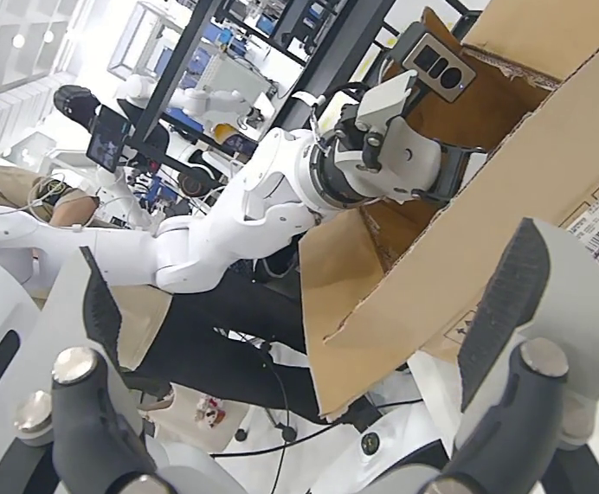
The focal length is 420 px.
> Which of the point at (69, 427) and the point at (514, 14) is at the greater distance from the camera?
The point at (514, 14).
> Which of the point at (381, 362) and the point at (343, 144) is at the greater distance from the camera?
The point at (381, 362).
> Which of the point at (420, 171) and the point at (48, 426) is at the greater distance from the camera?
The point at (420, 171).
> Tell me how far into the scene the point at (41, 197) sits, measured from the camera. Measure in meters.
1.065 m.
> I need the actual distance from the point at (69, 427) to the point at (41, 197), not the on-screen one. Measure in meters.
1.180 m.
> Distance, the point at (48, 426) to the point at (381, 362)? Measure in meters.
0.324 m.
